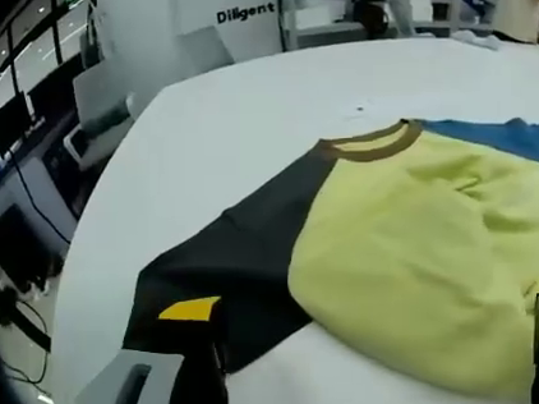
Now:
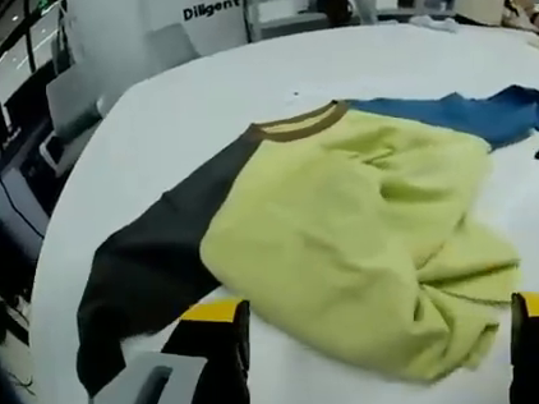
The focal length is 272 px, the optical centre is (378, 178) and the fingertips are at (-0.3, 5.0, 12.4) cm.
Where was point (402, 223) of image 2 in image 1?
[504, 254]
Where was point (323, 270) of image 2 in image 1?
[435, 304]
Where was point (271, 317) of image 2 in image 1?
[368, 350]
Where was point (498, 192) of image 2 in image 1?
out of view
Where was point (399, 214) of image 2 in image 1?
[500, 245]
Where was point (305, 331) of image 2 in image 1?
[409, 364]
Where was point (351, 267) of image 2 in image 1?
[467, 301]
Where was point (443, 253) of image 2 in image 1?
out of view
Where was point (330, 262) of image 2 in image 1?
[443, 296]
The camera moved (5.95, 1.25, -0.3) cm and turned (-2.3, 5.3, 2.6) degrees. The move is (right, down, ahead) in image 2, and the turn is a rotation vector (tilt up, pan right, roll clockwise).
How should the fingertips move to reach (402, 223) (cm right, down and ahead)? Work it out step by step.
Same point in image 1: (504, 254)
Lens distortion: too large to triangulate
Depth by eye ≈ 19.7 cm
Right of the camera = (x − centre x) × depth / focal length = (402 − 378) × 19.7 / 272 = 1.7 cm
Down from the camera = (y − centre y) × depth / focal length = (223 − 178) × 19.7 / 272 = 3.3 cm
From the fingertips = (right, down, depth) − fingertips = (1.7, 3.3, 19.7) − (-0.3, 5.0, 12.4) = (2.0, -1.7, 7.3) cm
Is that point where the fingertips would close? no
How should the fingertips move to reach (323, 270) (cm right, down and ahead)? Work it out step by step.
Same point in image 1: (435, 304)
Lens distortion: too large to triangulate
Depth by eye ≈ 15.2 cm
Right of the camera ≈ -3.2 cm
Down from the camera ≈ 5.4 cm
From the fingertips = (right, down, depth) − fingertips = (-3.2, 5.4, 15.2) − (-0.3, 5.0, 12.4) = (-2.9, 0.4, 2.8) cm
Is that point where the fingertips would close? no
